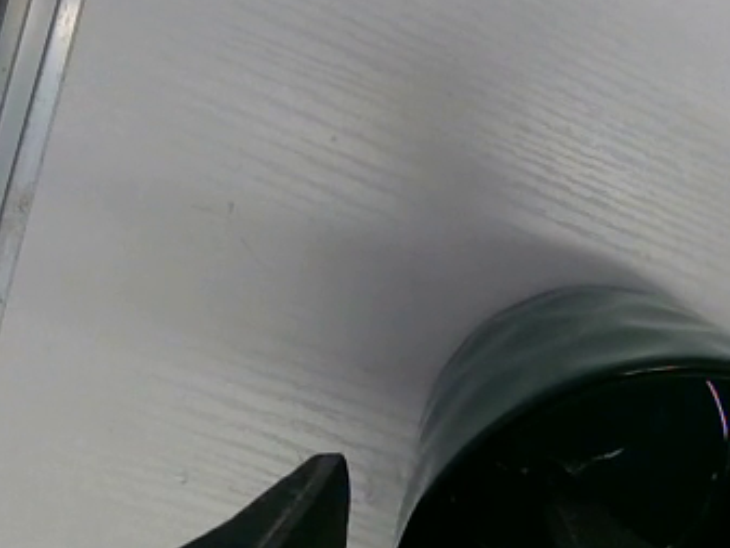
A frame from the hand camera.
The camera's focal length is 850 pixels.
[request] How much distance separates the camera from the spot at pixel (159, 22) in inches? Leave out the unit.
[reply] 8.1
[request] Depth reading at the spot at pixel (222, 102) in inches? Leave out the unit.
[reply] 8.2
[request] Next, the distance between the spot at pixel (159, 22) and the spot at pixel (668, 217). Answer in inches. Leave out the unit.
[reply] 5.0
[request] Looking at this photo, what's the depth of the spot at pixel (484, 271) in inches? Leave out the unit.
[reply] 8.1
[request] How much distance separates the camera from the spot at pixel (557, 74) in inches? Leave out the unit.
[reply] 7.8
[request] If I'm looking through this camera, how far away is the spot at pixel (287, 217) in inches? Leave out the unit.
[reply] 8.2
